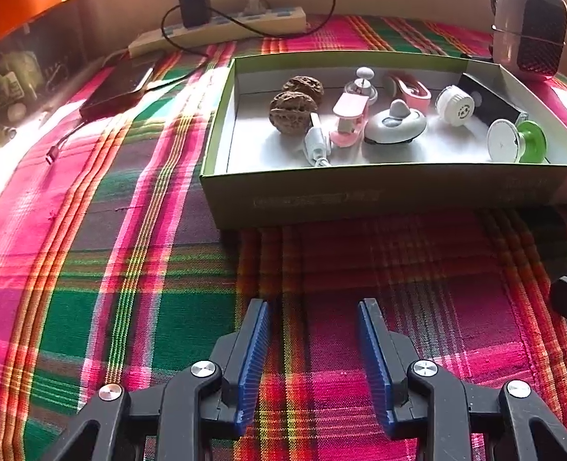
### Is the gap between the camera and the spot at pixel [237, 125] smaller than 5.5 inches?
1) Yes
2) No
2

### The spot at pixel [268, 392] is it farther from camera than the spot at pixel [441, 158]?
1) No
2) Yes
1

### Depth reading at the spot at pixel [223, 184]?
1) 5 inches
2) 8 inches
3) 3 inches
1

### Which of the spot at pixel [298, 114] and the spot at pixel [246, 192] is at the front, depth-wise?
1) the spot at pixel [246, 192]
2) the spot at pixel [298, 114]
1

